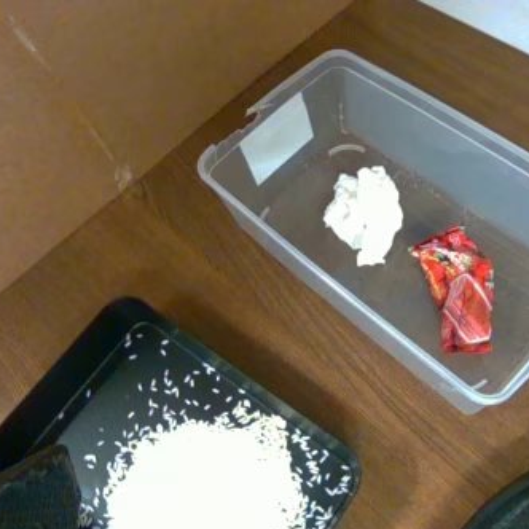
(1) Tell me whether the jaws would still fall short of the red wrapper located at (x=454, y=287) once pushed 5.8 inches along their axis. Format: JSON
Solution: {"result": true}
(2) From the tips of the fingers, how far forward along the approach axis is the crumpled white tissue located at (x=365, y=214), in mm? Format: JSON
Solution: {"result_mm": 385}
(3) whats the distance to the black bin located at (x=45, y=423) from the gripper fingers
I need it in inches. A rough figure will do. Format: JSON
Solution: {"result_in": 17}
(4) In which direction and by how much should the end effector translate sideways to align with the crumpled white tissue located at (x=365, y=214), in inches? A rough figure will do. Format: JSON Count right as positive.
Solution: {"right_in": 1}
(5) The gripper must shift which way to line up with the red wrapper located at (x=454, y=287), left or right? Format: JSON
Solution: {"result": "right"}
